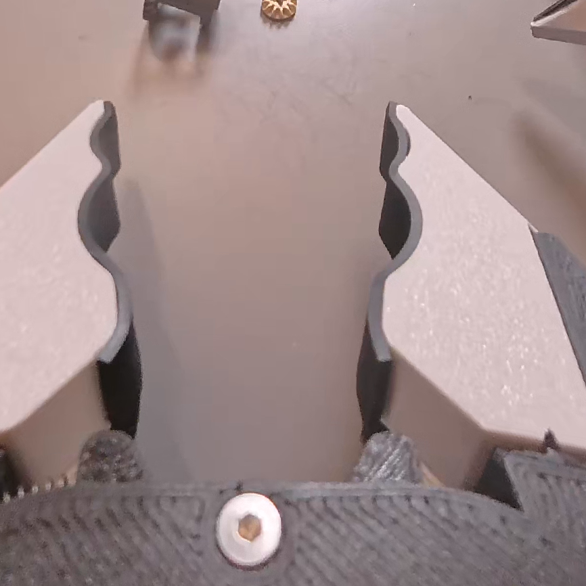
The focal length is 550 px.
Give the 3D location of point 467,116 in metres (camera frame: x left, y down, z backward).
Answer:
(-0.058, -0.060, -0.177)

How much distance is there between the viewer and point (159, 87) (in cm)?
16.8

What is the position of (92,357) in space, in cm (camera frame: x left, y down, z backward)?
(2.6, 0.7, -7.2)

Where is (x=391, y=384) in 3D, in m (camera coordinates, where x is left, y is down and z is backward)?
(-0.012, 0.010, -0.077)

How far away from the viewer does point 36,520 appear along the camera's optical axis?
0.056m

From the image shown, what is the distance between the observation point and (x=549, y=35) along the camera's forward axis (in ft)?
0.532

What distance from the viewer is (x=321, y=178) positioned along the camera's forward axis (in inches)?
6.61

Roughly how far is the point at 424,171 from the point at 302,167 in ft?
0.228

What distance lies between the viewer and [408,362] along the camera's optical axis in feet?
0.247

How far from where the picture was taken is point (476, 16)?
18.5 cm

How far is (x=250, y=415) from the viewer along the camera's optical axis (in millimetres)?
154

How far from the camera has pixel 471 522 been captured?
5.9 cm

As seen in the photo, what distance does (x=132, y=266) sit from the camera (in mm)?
157
